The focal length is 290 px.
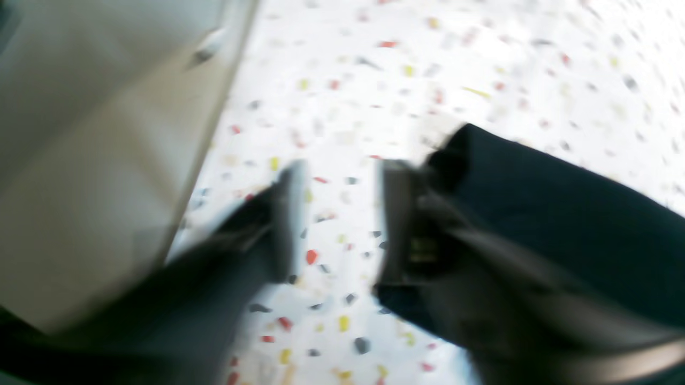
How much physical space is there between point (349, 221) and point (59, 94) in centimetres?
27.4

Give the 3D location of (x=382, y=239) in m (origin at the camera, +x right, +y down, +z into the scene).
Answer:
(0.029, 0.037, 0.246)

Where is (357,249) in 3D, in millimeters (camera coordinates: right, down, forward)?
(8, 45, 245)

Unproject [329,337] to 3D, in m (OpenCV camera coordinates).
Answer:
(-0.016, 0.118, 0.242)

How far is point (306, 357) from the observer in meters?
0.241

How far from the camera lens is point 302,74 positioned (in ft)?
0.814

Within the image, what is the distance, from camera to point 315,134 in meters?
0.247

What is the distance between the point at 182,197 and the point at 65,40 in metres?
0.178

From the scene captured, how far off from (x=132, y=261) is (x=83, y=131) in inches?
4.70

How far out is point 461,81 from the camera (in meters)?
0.251

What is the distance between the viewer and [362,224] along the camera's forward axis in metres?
0.246

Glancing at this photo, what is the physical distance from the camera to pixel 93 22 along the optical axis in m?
0.252

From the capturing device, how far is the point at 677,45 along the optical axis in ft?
0.809

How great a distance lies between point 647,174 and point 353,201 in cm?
25.5

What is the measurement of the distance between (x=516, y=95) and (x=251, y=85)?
228 millimetres

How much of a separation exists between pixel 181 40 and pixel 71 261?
209 mm

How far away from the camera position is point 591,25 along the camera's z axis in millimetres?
251

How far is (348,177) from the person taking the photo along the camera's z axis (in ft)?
0.810
